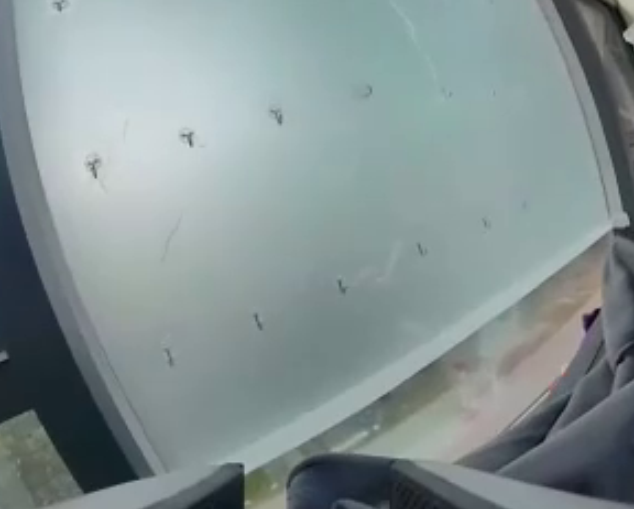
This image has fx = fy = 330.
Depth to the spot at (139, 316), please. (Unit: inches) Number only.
17.8

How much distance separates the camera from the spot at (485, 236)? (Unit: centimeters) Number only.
73.4

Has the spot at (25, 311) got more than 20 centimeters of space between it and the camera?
Yes

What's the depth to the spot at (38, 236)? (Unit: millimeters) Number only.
366

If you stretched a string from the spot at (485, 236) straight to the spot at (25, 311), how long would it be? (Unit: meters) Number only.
0.852

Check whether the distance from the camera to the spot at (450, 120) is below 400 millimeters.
No

